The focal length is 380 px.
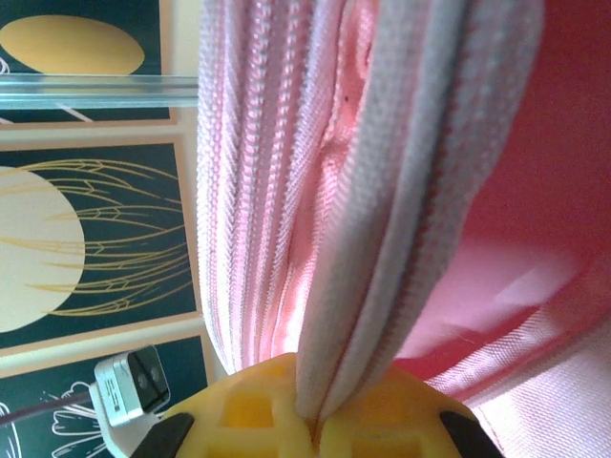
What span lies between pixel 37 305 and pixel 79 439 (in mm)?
222

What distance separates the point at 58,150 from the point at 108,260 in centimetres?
20.0

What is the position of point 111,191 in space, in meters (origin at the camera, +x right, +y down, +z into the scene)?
(-0.330, -0.071, 0.639)

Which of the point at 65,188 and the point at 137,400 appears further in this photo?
the point at 65,188

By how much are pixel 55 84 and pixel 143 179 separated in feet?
0.641

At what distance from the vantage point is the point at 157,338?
641 millimetres

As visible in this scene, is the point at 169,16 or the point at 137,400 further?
the point at 169,16

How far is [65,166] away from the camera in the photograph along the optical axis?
0.619 m

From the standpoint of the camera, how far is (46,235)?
60.2 cm

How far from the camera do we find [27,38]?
19.83 inches

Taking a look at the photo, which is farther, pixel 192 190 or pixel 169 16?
pixel 192 190

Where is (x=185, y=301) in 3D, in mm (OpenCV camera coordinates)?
(-210, 121, 661)

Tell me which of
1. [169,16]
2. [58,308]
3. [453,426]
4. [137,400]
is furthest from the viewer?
[58,308]

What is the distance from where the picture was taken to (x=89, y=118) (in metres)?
0.637

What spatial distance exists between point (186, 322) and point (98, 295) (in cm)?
15.0

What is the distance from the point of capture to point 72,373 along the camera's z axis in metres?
0.596

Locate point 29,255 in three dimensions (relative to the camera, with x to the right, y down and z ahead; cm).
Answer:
(-43.8, 3.5, 59.2)

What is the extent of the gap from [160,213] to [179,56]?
26.0 centimetres

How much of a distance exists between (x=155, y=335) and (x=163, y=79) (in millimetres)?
442

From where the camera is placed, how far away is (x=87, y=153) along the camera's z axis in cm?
63.1

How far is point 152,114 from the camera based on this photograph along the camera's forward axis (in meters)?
0.672

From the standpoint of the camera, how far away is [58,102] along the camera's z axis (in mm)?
612

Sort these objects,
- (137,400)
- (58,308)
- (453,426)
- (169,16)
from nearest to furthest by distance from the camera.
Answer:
(453,426) < (137,400) < (169,16) < (58,308)
